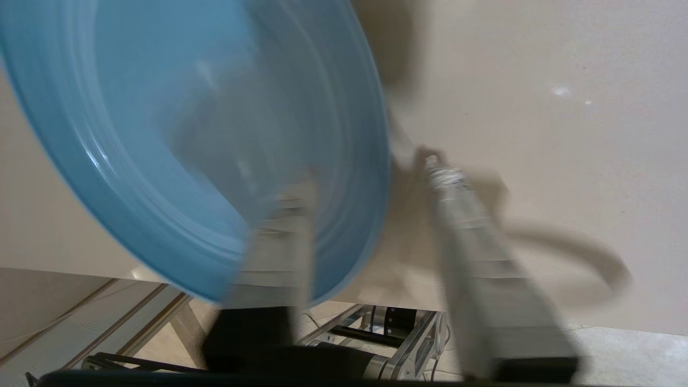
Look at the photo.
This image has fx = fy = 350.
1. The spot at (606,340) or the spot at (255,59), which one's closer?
the spot at (255,59)
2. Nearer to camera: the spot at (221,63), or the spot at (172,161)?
the spot at (221,63)
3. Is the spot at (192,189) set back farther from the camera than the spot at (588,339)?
no
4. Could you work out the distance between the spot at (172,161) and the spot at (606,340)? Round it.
146 cm
